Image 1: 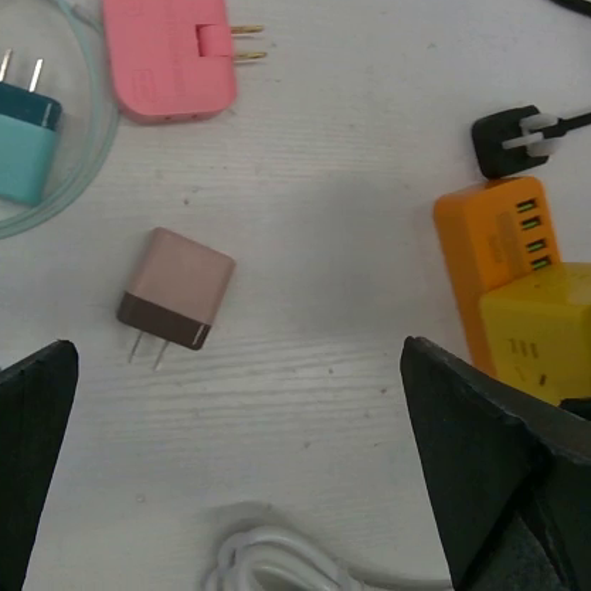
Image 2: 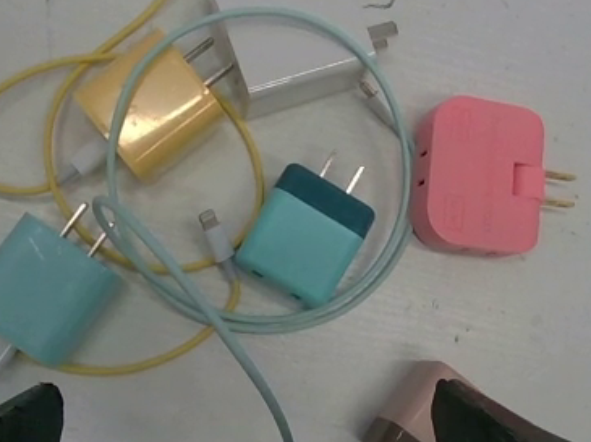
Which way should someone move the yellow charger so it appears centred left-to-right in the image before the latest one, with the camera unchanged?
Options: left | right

left

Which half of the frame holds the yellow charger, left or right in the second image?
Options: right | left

left

